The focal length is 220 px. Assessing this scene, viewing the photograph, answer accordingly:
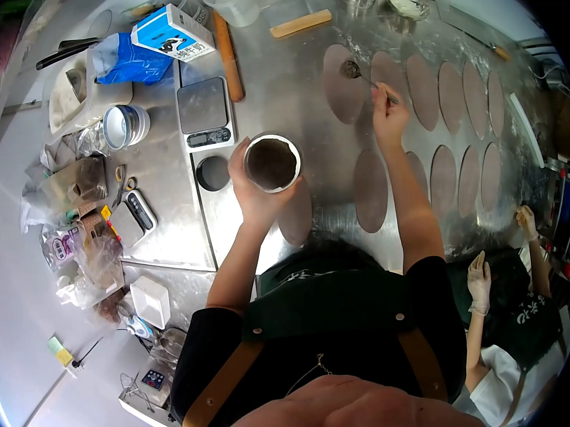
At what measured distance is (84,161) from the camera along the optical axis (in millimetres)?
478

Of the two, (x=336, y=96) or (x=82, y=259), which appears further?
(x=82, y=259)

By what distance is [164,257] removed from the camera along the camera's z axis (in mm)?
656

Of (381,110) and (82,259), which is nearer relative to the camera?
(381,110)

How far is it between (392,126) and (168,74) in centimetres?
54.7

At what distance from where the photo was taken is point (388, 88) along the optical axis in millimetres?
312

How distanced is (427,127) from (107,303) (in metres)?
1.277

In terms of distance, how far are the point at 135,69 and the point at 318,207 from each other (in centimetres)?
55.7

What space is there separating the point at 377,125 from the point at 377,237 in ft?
1.010

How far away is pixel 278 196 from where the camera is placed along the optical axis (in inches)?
12.90

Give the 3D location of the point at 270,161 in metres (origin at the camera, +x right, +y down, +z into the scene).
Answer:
(-0.024, -0.091, 0.377)

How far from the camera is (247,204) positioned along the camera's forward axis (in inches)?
12.90

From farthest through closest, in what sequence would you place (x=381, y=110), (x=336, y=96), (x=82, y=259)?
(x=82, y=259)
(x=336, y=96)
(x=381, y=110)

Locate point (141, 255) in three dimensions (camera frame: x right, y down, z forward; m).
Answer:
(-0.529, 0.158, 0.675)

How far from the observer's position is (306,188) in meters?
0.520

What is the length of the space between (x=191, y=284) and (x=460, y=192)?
892 mm

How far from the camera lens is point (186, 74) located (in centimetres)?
44.9

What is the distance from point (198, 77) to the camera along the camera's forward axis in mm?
456

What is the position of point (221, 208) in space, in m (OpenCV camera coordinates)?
(-0.171, -0.015, 0.574)

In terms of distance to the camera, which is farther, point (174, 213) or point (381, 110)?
point (174, 213)

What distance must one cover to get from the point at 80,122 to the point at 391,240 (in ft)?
3.488

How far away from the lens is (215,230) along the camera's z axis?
594 mm

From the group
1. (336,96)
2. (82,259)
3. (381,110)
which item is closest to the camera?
(381,110)
